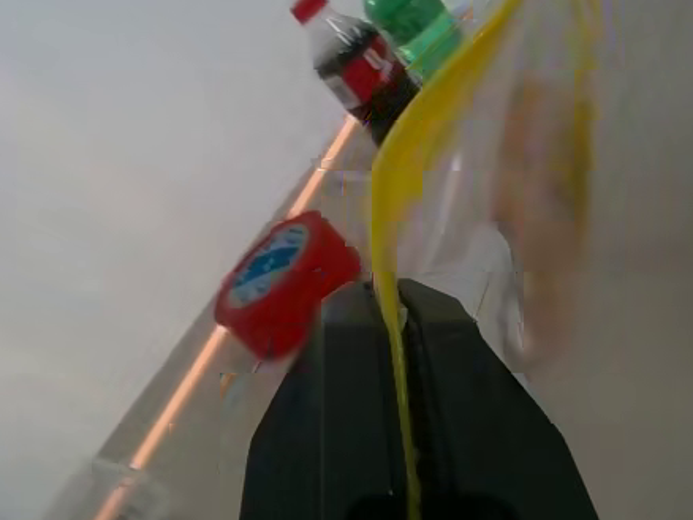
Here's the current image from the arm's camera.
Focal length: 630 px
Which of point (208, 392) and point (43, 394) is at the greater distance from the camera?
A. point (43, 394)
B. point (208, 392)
A
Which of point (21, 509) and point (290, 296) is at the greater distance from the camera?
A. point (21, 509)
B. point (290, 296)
A
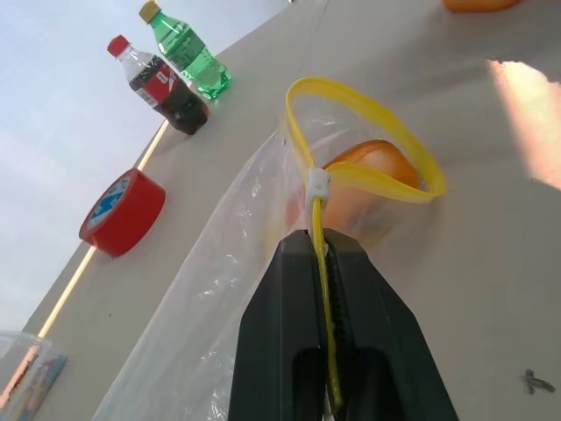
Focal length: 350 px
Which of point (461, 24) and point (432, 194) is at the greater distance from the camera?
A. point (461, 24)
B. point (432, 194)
A
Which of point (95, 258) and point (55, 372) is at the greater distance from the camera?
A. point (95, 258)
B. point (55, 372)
A
